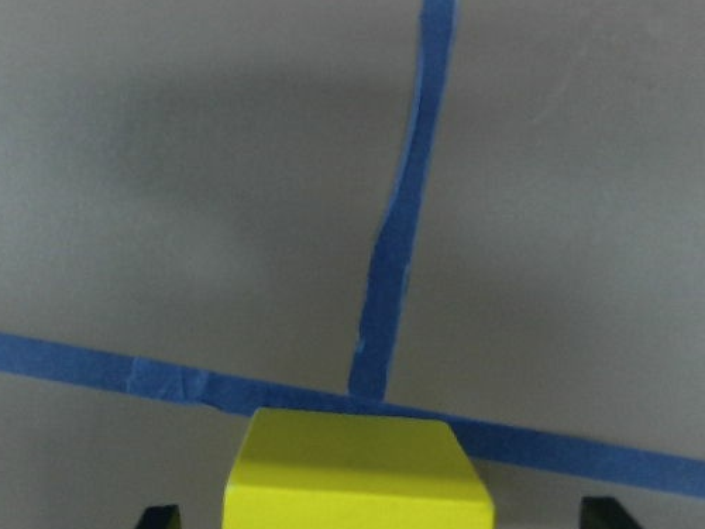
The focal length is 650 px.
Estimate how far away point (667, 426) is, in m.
0.172
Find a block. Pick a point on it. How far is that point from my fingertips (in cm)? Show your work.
Where the fingertips would meet: at (375, 515), depth ≈ 16.0 cm
Block: at (360, 515), depth ≈ 12.3 cm
Ahead = object depth − fingertip depth = 12.3 − 16.0 = -3.7 cm
Right of the fingertips ≈ -0.6 cm
Down from the fingertips ≈ -1.4 cm
Total distance = √(ahead² + right² + down²) = √((-3.7)² + (-0.6)² + (-1.4)²) = 4.0 cm
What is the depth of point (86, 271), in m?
0.168
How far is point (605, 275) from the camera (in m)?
0.169
